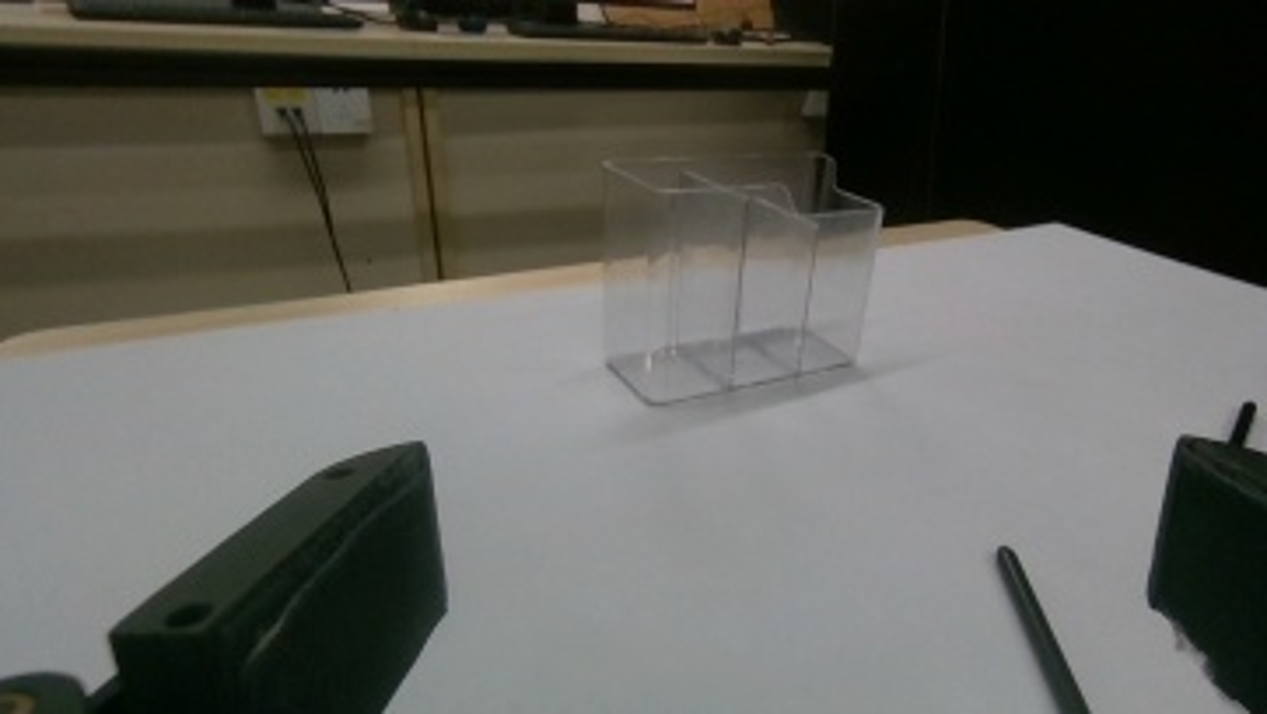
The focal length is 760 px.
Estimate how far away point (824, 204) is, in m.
0.401
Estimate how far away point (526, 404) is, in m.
0.350
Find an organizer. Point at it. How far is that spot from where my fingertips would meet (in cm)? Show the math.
Where the fingertips would meet: pixel (787, 470), depth ~ 11.4 cm
Organizer: pixel (740, 260), depth ~ 33.8 cm
Forward = object depth - fingertip depth = 33.8 - 11.4 = 22.4 cm
Right of the fingertips ~ -0.2 cm
Down from the fingertips ~ -7.8 cm
Distance = sqrt(forward**2 + right**2 + down**2) = sqrt(22.4**2 + (-0.2)**2 + (-7.8)**2) = 23.7 cm
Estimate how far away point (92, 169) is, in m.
1.119
